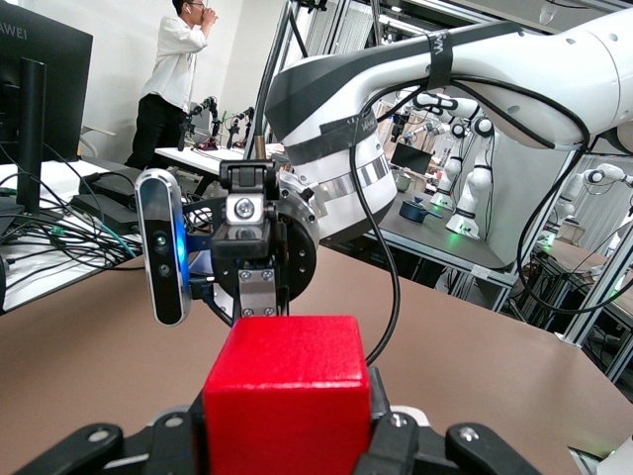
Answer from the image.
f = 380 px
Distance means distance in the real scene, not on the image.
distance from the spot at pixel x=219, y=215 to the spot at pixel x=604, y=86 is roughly 0.358 m
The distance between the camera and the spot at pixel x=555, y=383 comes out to 0.886 m.
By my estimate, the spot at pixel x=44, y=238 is 0.747 m from the camera.
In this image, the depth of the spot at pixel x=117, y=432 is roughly 0.108 m.
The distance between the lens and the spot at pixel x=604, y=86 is 0.344 m.
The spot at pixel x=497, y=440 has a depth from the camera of 0.104 m.
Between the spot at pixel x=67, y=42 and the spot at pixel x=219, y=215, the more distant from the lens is the spot at pixel x=67, y=42.
